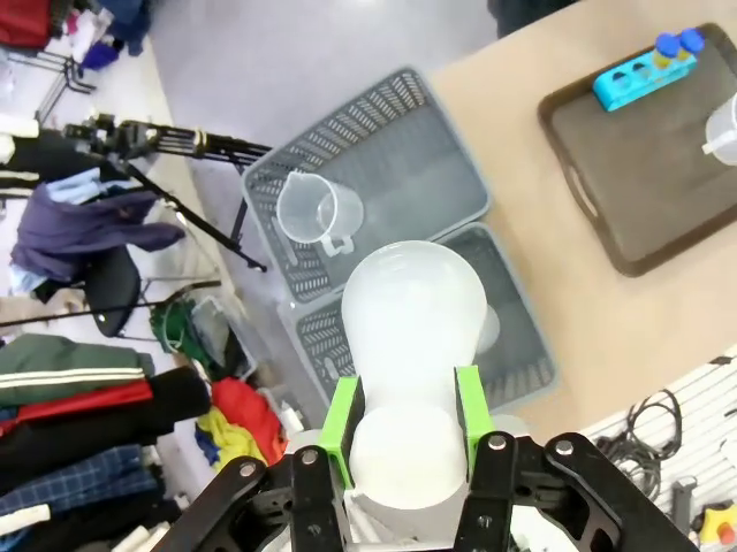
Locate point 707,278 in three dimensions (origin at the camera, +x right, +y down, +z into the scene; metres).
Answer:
(0.504, -0.006, 0.483)

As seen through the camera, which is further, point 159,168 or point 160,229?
point 159,168

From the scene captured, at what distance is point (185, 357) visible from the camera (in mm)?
1757

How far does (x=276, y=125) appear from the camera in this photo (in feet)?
5.738

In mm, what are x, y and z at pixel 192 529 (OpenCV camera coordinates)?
(-42, 58, 81)

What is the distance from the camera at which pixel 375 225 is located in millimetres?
652

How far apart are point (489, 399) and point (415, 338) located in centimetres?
41.8

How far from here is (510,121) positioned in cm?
57.3

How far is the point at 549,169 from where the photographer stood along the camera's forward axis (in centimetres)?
56.0

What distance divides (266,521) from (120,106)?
2796 millimetres

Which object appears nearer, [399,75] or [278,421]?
[399,75]

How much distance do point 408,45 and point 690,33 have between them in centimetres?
134.8

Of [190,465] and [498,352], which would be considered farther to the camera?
[190,465]

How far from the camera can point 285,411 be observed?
5.335ft

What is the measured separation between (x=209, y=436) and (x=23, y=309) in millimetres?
1179

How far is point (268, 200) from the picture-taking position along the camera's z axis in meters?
0.626

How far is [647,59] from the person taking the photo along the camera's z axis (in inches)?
17.02
